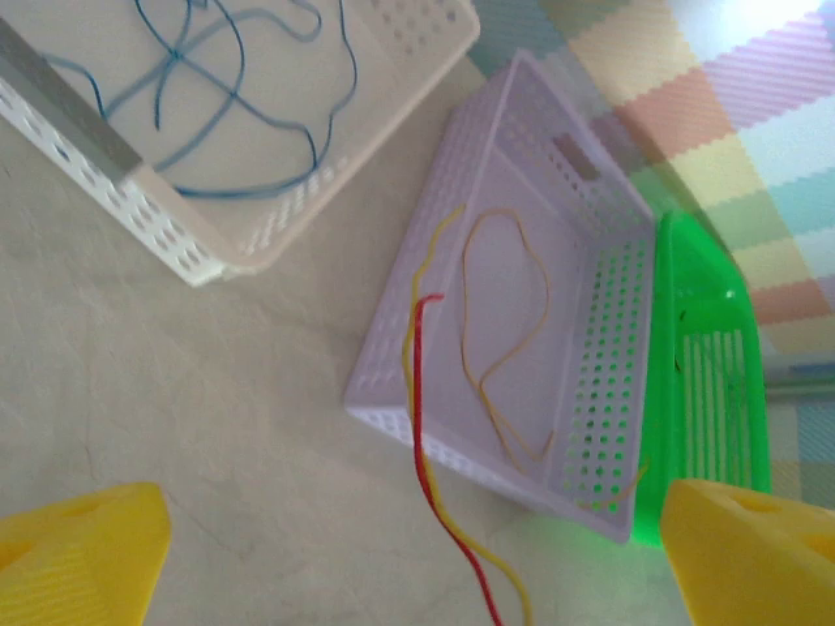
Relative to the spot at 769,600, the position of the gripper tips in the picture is higher.
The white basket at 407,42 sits 41.2 cm from the gripper's fingertips.
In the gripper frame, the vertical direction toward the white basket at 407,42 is up.
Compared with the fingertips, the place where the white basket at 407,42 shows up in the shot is higher.
